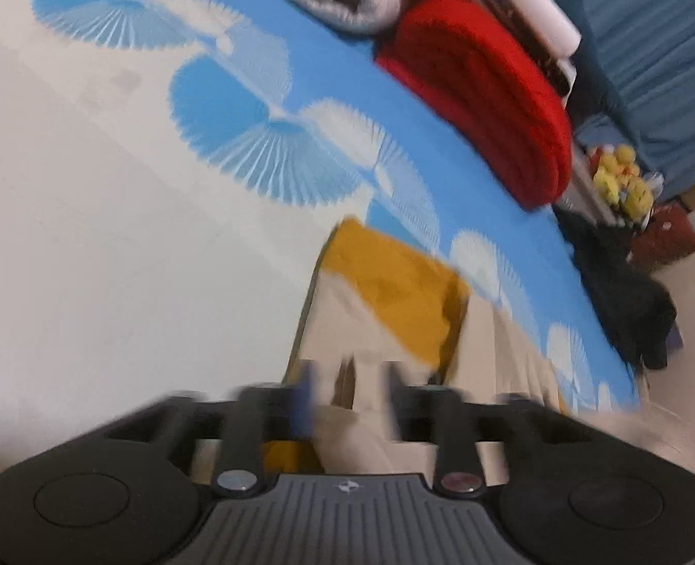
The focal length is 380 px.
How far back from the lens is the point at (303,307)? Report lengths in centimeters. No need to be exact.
36
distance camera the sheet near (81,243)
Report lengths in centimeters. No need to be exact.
25
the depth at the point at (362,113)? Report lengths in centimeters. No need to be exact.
60
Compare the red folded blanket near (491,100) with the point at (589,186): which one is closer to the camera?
red folded blanket near (491,100)
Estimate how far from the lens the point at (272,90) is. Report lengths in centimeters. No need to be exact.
47
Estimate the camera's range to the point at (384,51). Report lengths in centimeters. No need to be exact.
75
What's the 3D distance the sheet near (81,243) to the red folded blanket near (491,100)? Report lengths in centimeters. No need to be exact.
81
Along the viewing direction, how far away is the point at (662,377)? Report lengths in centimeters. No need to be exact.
127
